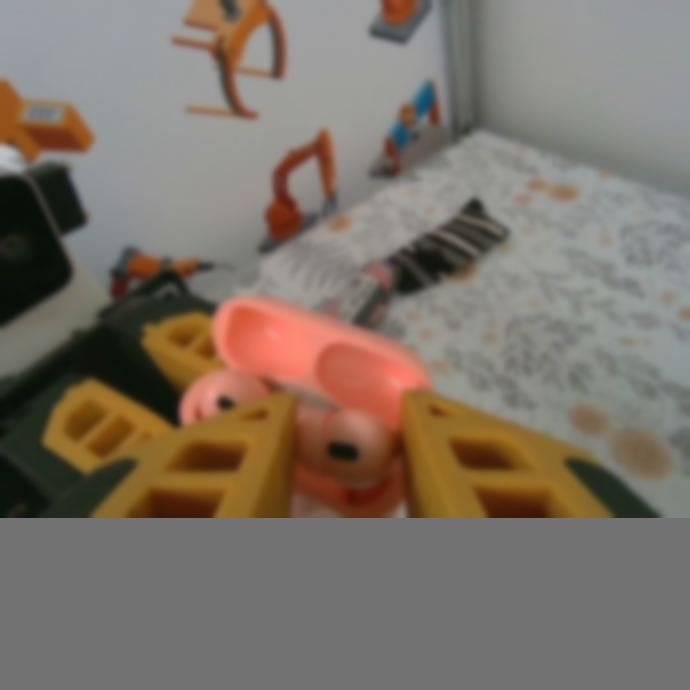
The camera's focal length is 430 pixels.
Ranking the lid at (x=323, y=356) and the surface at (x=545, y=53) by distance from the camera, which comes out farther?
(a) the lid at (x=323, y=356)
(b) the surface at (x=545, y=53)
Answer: (b)
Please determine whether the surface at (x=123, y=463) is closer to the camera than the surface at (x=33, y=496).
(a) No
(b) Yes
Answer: (b)
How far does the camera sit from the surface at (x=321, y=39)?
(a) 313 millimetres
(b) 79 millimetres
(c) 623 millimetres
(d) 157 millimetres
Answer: (c)
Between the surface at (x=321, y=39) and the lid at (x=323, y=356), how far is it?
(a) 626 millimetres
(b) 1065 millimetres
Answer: (a)
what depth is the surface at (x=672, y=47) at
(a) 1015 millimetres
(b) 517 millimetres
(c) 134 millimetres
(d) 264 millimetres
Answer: (b)
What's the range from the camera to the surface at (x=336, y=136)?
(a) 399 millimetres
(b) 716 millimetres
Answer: (b)
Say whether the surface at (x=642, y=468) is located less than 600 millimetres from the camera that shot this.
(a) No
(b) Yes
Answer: (b)
